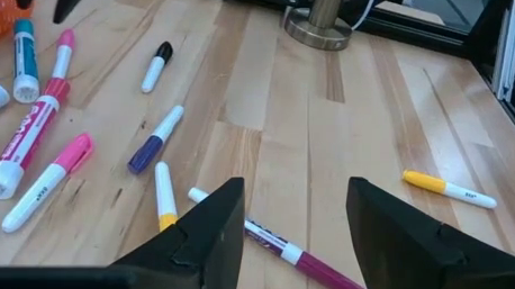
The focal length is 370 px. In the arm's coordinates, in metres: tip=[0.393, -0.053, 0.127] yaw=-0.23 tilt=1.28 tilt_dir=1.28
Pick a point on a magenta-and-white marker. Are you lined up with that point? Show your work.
Magenta-and-white marker: at (1, 180)
Spot straight below the gripper: below the image
Error right in the image ≈ -0.159 m
Error up in the image ≈ 0.088 m
Image right, in the arm's axes = (cos(yaw), sin(yaw)) = (cos(-0.23), sin(-0.23)) = (0.974, -0.228)
Image up, in the arm's axes = (-sin(yaw), cos(yaw)) = (0.228, 0.974)
Move = error right * image right + error up * image up = -0.159 * (0.974, -0.228) + 0.088 * (0.228, 0.974) = (-0.135, 0.122) m
Goal = tip + move = (0.393, -0.053) + (-0.135, 0.122) = (0.258, 0.069) m
Length of the move = sqrt((-0.135)^2 + 0.122^2) = 0.182 m
Lined up (within 0.02 m)? 0.182 >= 0.02, so no
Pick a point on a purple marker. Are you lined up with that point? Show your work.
Purple marker: at (142, 159)
Spot straight below the gripper: below the image
Error right in the image ≈ -0.082 m
Error up in the image ≈ 0.129 m
Image right, in the arm's axes = (cos(yaw), sin(yaw)) = (cos(-0.23), sin(-0.23)) = (0.974, -0.228)
Image up, in the arm's axes = (-sin(yaw), cos(yaw)) = (0.228, 0.974)
Move = error right * image right + error up * image up = -0.082 * (0.974, -0.228) + 0.129 * (0.228, 0.974) = (-0.050, 0.144) m
Goal = tip + move = (0.393, -0.053) + (-0.050, 0.144) = (0.343, 0.091) m
Length of the move = sqrt((-0.050)^2 + 0.144^2) = 0.152 m
Lined up (within 0.02 m)? 0.152 >= 0.02, so no
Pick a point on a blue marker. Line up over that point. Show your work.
Blue marker: at (27, 90)
Spot straight below the gripper: below the image
Error right in the image ≈ -0.188 m
Error up in the image ≈ 0.180 m
Image right, in the arm's axes = (cos(yaw), sin(yaw)) = (cos(-0.23), sin(-0.23)) = (0.974, -0.228)
Image up, in the arm's axes = (-sin(yaw), cos(yaw)) = (0.228, 0.974)
Move = error right * image right + error up * image up = -0.188 * (0.974, -0.228) + 0.180 * (0.228, 0.974) = (-0.142, 0.218) m
Goal = tip + move = (0.393, -0.053) + (-0.142, 0.218) = (0.251, 0.165) m
Length of the move = sqrt((-0.142)^2 + 0.218^2) = 0.260 m
Lined up before the move (within 0.02 m)? 0.260 >= 0.02, so no
